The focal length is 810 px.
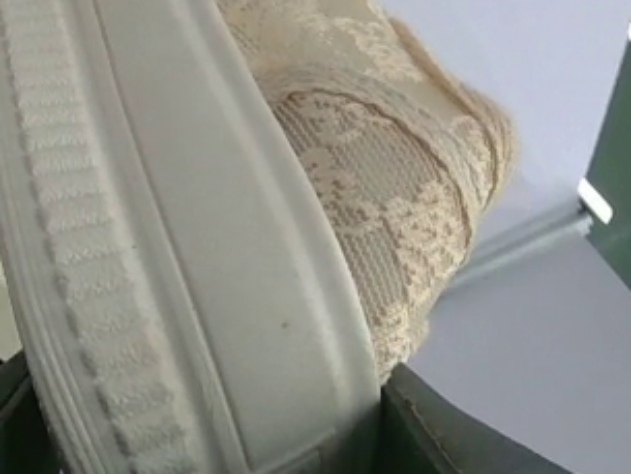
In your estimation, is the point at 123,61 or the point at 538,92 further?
the point at 538,92

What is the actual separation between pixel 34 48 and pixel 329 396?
0.057m

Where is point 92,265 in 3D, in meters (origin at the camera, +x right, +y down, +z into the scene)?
(-0.026, 0.003, 0.091)

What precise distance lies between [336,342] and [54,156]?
0.135ft

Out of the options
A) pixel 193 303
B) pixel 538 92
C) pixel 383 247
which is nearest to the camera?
pixel 193 303

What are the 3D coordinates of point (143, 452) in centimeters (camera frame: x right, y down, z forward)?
(-2.0, 2.5, 9.1)

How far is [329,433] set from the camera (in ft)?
0.338

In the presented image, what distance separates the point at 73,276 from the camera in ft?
0.293

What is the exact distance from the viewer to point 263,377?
0.097 m

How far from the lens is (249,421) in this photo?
0.315 feet

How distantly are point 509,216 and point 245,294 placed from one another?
2.876 ft

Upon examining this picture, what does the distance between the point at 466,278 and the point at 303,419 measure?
2.923 feet

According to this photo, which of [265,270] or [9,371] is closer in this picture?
[265,270]

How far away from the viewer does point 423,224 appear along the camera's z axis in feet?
0.402

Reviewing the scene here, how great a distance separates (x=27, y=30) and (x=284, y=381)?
55mm

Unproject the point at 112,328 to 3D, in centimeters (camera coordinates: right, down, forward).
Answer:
(-2.3, 1.0, 8.9)

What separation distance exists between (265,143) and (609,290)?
91.6 cm

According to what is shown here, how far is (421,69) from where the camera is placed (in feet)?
0.466

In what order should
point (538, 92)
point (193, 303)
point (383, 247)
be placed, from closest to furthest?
1. point (193, 303)
2. point (383, 247)
3. point (538, 92)

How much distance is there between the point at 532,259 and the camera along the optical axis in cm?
98.4

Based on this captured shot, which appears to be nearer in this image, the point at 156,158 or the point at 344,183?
the point at 156,158

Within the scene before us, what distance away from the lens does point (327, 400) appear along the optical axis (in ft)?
0.331

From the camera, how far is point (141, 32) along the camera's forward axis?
103mm
